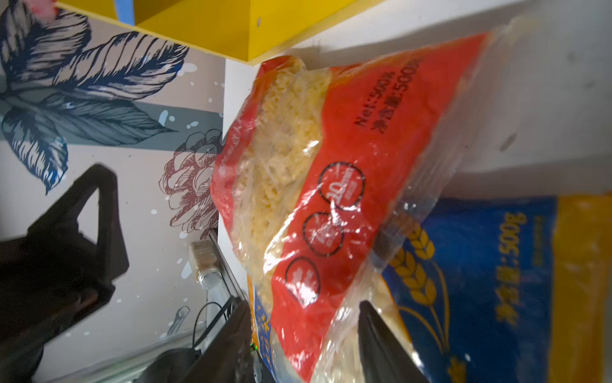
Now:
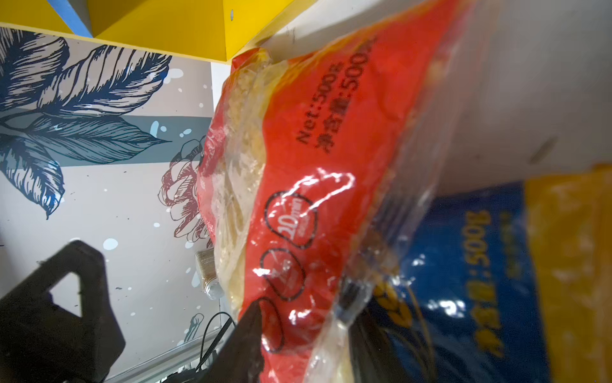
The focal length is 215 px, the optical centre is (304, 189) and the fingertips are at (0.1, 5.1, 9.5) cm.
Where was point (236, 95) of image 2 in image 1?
[273, 92]
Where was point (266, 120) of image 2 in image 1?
[324, 109]
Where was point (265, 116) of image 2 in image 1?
[324, 106]
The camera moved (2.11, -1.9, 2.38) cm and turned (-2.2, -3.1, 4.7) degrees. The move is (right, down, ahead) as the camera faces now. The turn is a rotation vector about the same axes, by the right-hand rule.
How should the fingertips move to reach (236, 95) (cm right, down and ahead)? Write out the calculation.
Same point in image 1: (273, 92)
Lens distortion: small
With the camera's turn undone = (273, 92) rotated by (2.2, 3.1, -4.7) degrees = (276, 85)
Disparity in x = 276 - 236 = 40 px
Pixels from centre = 276 - 304 = -28 px
Depth = (focal length * move right - pixels from centre * move ahead) / disparity = (215 * 2.11 - (-28) * 2.38) / 40 = (453.65 - (-66.64)) / 40 = 520.29 / 40 = 13.0 cm
Right of the camera ~ -4.1 cm
Down from the camera ~ -5.3 cm
From the fingertips = (right, down, depth) - fingertips = (-4.1, -5.3, 13.0) - (0.1, 5.1, 9.5) = (-4.2, -10.4, 3.5) cm
Is that point where the fingertips would close? no
